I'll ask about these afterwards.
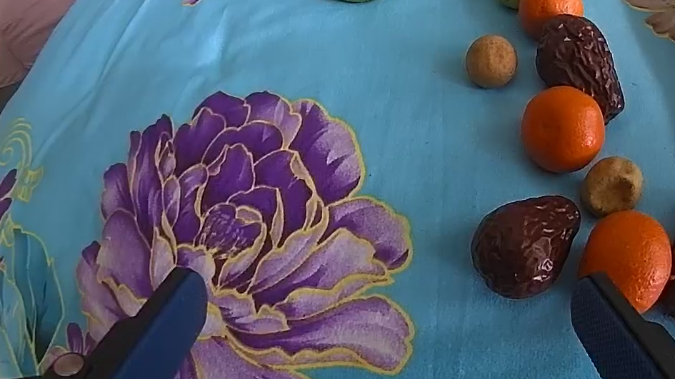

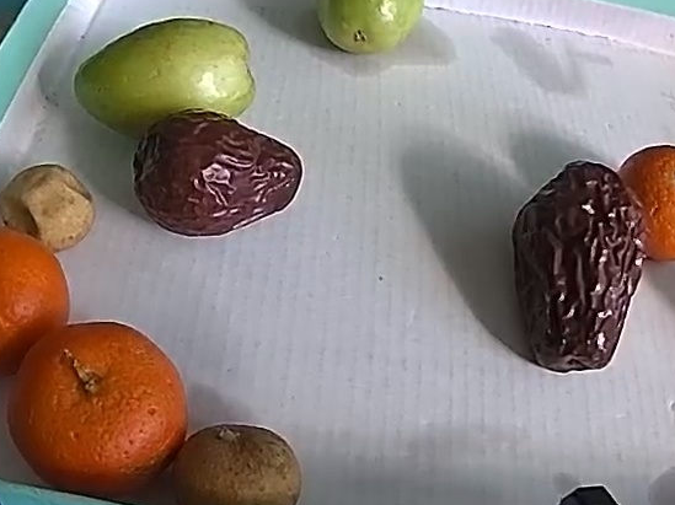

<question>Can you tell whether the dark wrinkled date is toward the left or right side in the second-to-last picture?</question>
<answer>right</answer>
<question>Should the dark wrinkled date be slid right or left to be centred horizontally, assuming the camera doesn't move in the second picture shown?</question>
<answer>right</answer>
